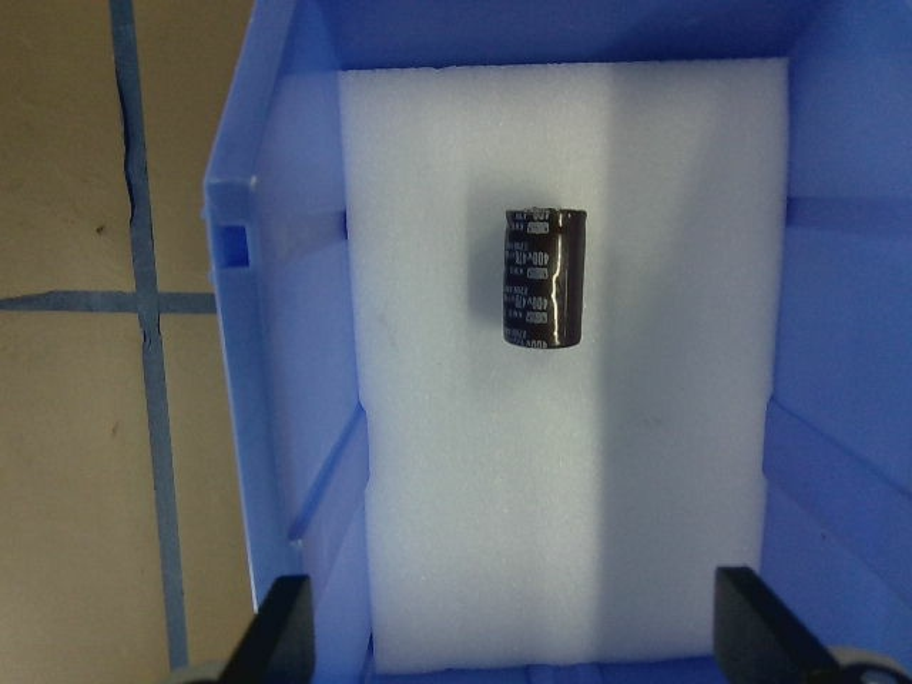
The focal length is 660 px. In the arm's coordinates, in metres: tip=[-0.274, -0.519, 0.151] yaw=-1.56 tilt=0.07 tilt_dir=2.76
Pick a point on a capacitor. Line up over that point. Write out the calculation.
Capacitor: pixel (542, 278)
Going straight down, the gripper lands at: (495, 424)
Offset right in the picture: about 0.016 m
Offset up in the picture: about 0.068 m
Picture right, in the arm's axes = (cos(yaw), sin(yaw)) = (cos(-1.56), sin(-1.56)) = (0.011, -1.000)
Picture up, in the arm's axes = (-sin(yaw), cos(yaw)) = (1.000, 0.011)
Move = offset right * picture right + offset up * picture up = 0.016 * (0.011, -1.000) + 0.068 * (1.000, 0.011) = (0.068, -0.015) m
Goal = tip + move = (-0.274, -0.519) + (0.068, -0.015) = (-0.206, -0.534) m
Distance to move = sqrt(0.068^2 + (-0.015)^2) = 0.070 m
Lined up already (within 0.02 m)? 0.070 >= 0.02, so no
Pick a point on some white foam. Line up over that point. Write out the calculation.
White foam: pixel (570, 499)
Going straight down, the gripper lands at: (495, 424)
Offset right in the picture: about 0.035 m
Offset up in the picture: about -0.036 m
Picture right, in the arm's axes = (cos(yaw), sin(yaw)) = (cos(-1.56), sin(-1.56)) = (0.011, -1.000)
Picture up, in the arm's axes = (-sin(yaw), cos(yaw)) = (1.000, 0.011)
Move = offset right * picture right + offset up * picture up = 0.035 * (0.011, -1.000) + (-0.036) * (1.000, 0.011) = (-0.036, -0.035) m
Goal = tip + move = (-0.274, -0.519) + (-0.036, -0.035) = (-0.310, -0.554) m
Distance to move = sqrt((-0.036)^2 + (-0.035)^2) = 0.050 m
Lined up already (within 0.02 m)? 0.050 >= 0.02, so no
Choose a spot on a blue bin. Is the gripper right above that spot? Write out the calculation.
Blue bin: pixel (841, 213)
Going straight down, the gripper lands at: (495, 424)
Offset right in the picture: about 0.126 m
Offset up in the picture: about 0.091 m
Picture right, in the arm's axes = (cos(yaw), sin(yaw)) = (cos(-1.56), sin(-1.56)) = (0.011, -1.000)
Picture up, in the arm's axes = (-sin(yaw), cos(yaw)) = (1.000, 0.011)
Move = offset right * picture right + offset up * picture up = 0.126 * (0.011, -1.000) + 0.091 * (1.000, 0.011) = (0.092, -0.125) m
Goal = tip + move = (-0.274, -0.519) + (0.092, -0.125) = (-0.182, -0.644) m
Distance to move = sqrt(0.092^2 + (-0.125)^2) = 0.155 m
Lined up (within 0.02 m)? 0.155 >= 0.02, so no
